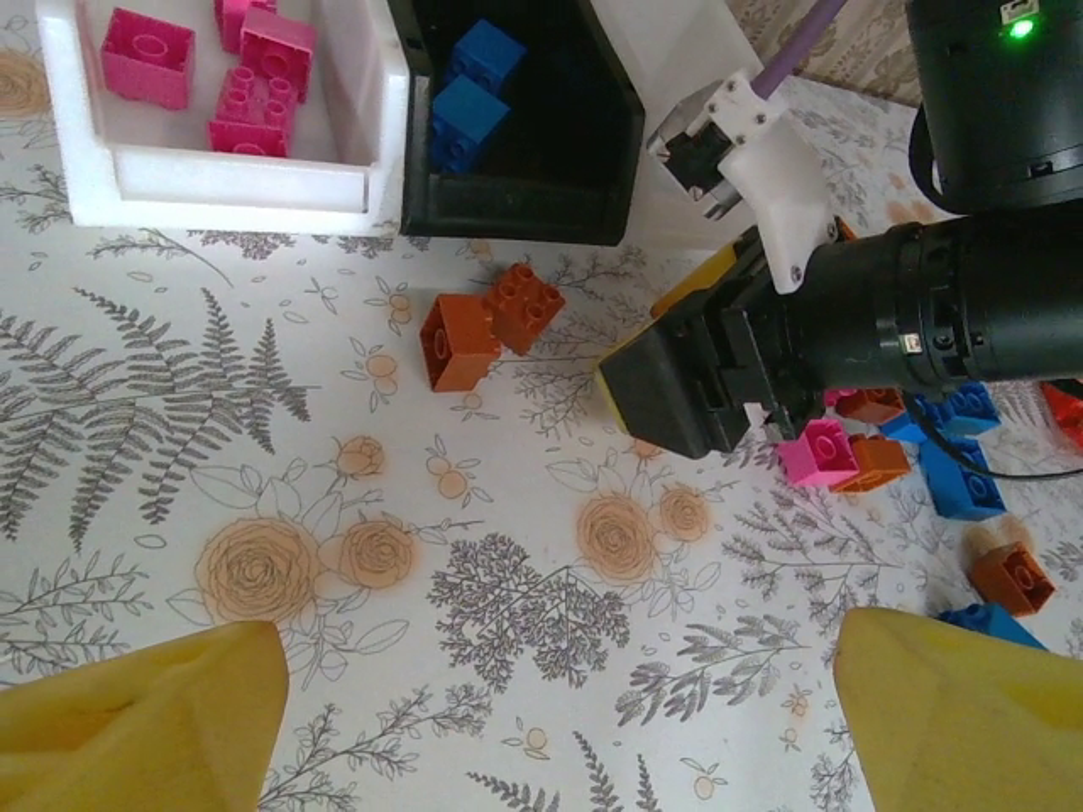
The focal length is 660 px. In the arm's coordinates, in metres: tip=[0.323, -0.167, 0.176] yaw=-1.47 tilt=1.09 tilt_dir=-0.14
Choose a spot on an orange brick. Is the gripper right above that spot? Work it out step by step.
Orange brick: at (520, 300)
Where the gripper would land: (359, 755)
Error right in the image ≈ 0.044 m
Error up in the image ≈ 0.192 m
Image right, in the arm's axes = (cos(yaw), sin(yaw)) = (cos(-1.47), sin(-1.47)) = (0.101, -0.995)
Image up, in the arm's axes = (-sin(yaw), cos(yaw)) = (0.995, 0.101)
Move = error right × image right + error up × image up = 0.044 × (0.101, -0.995) + 0.192 × (0.995, 0.101) = (0.195, -0.024) m
Target = tip + move = (0.323, -0.167) + (0.195, -0.024) = (0.518, -0.191) m
Distance to move = √(0.195² + (-0.024)²) = 0.196 m
Lined up (within 0.02 m)? 0.196 ≥ 0.02, so no
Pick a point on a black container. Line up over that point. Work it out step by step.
Black container: at (569, 190)
Where the gripper would land: (359, 755)
Error right in the image ≈ 0.057 m
Error up in the image ≈ 0.246 m
Image right, in the arm's axes = (cos(yaw), sin(yaw)) = (cos(-1.47), sin(-1.47)) = (0.101, -0.995)
Image up, in the arm's axes = (-sin(yaw), cos(yaw)) = (0.995, 0.101)
Move = error right × image right + error up × image up = 0.057 × (0.101, -0.995) + 0.246 × (0.995, 0.101) = (0.251, -0.032) m
Target = tip + move = (0.323, -0.167) + (0.251, -0.032) = (0.574, -0.199) m
Distance to move = √(0.251² + (-0.032)²) = 0.253 m
Already lined up (within 0.02 m)? 0.253 ≥ 0.02, so no
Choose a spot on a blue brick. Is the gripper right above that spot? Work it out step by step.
Blue brick: at (486, 54)
Where the gripper would land: (359, 755)
Error right in the image ≈ 0.011 m
Error up in the image ≈ 0.344 m
Image right, in the arm's axes = (cos(yaw), sin(yaw)) = (cos(-1.47), sin(-1.47)) = (0.101, -0.995)
Image up, in the arm's axes = (-sin(yaw), cos(yaw)) = (0.995, 0.101)
Move = error right × image right + error up × image up = 0.011 × (0.101, -0.995) + 0.344 × (0.995, 0.101) = (0.343, 0.024) m
Target = tip + move = (0.323, -0.167) + (0.343, 0.024) = (0.666, -0.143) m
Distance to move = √(0.343² + 0.024²) = 0.344 m
Lined up (within 0.02 m)? 0.344 ≥ 0.02, so no
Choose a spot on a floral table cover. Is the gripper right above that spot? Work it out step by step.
Floral table cover: at (535, 609)
Where the gripper would land: (359, 755)
Error right in the image ≈ 0.062 m
Error up in the image ≈ 0.054 m
Image right, in the arm's axes = (cos(yaw), sin(yaw)) = (cos(-1.47), sin(-1.47)) = (0.101, -0.995)
Image up, in the arm's axes = (-sin(yaw), cos(yaw)) = (0.995, 0.101)
Move = error right × image right + error up × image up = 0.062 × (0.101, -0.995) + 0.054 × (0.995, 0.101) = (0.060, -0.056) m
Target = tip + move = (0.323, -0.167) + (0.060, -0.056) = (0.383, -0.223) m
Distance to move = √(0.060² + (-0.056)²) = 0.082 m
Lined up (within 0.02 m)? 0.082 ≥ 0.02, so no
